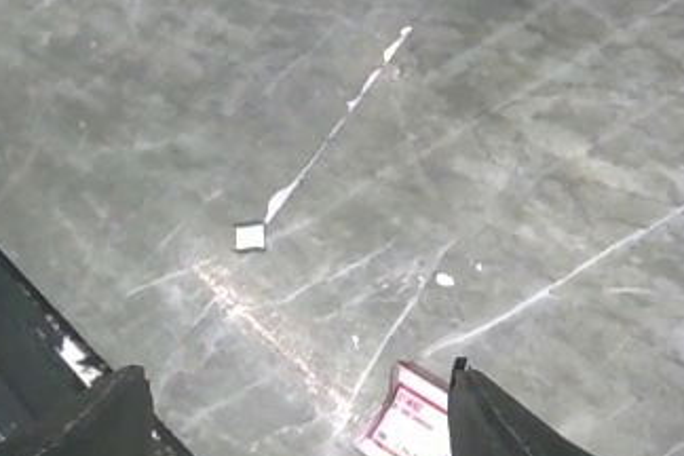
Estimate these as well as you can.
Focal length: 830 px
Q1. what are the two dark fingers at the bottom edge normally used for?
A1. gripping and holding objects

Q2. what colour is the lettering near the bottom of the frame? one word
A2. red

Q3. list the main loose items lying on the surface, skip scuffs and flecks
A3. printed package, small white square

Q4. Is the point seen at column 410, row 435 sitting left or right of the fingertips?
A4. right

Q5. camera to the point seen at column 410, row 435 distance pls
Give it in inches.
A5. 13.0

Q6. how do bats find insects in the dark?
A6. Many bats use echolocation, making calls and listening for the echoes.

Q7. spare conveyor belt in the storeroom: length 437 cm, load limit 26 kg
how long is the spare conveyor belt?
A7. 437 cm

